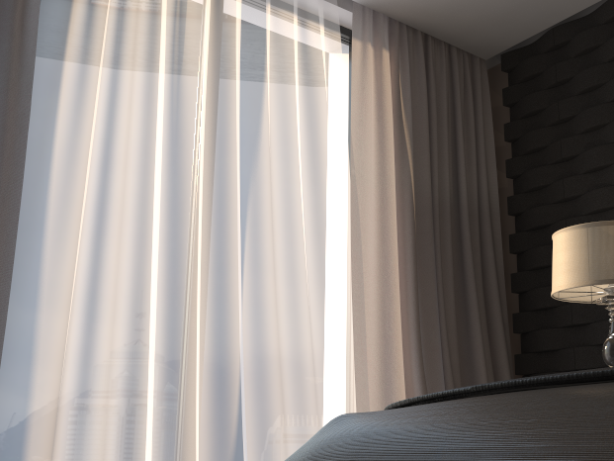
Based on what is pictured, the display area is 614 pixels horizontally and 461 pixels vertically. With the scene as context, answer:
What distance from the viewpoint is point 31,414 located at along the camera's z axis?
286cm

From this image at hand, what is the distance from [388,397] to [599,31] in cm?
197

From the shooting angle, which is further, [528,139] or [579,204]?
[528,139]

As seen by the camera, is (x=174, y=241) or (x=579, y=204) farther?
(x=579, y=204)

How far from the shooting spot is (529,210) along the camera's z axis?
166 inches

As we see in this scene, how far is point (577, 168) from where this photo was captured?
4.00 m

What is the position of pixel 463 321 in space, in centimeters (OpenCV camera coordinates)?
(75, 44, 415)

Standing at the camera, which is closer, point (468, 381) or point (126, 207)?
point (126, 207)

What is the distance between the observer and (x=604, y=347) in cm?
305

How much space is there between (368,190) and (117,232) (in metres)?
1.23

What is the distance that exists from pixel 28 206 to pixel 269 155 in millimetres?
1013

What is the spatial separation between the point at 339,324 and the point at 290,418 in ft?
1.47

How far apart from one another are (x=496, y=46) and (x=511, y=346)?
157cm

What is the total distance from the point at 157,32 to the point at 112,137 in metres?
0.46

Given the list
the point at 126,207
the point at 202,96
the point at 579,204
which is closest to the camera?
the point at 126,207

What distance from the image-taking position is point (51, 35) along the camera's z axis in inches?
123

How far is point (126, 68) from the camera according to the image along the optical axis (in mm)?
3261

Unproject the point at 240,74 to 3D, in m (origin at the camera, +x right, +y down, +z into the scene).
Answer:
(-0.27, -0.65, 3.67)

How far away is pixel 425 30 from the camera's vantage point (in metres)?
4.34

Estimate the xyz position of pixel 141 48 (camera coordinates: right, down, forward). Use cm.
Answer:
(-62, -69, 335)

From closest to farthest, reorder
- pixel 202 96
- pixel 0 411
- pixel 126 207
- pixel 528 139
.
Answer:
pixel 0 411 → pixel 126 207 → pixel 202 96 → pixel 528 139

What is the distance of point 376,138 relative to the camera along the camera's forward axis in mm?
4050

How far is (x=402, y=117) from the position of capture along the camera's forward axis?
412 centimetres
